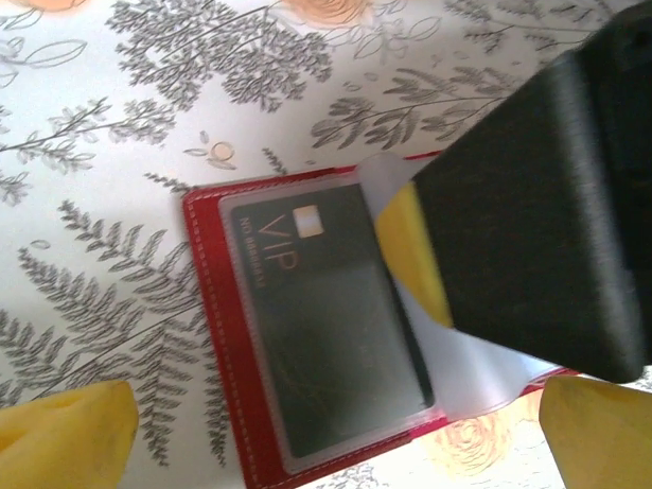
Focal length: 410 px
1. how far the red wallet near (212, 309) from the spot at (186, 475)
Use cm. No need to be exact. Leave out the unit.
5
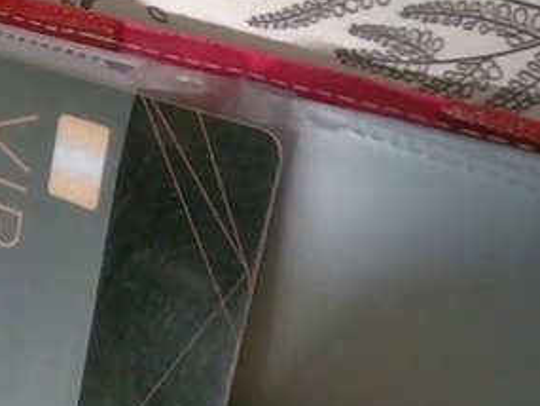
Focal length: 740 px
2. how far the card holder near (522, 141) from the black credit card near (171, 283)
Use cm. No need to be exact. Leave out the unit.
5
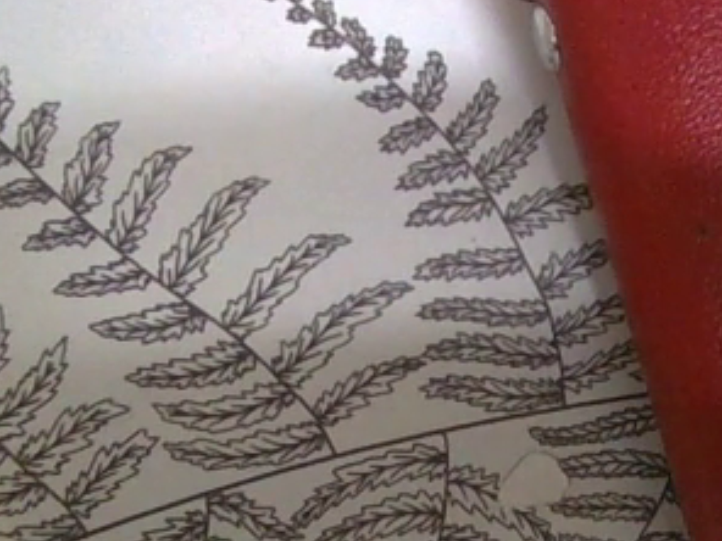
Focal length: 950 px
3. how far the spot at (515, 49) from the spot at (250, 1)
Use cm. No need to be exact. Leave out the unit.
3
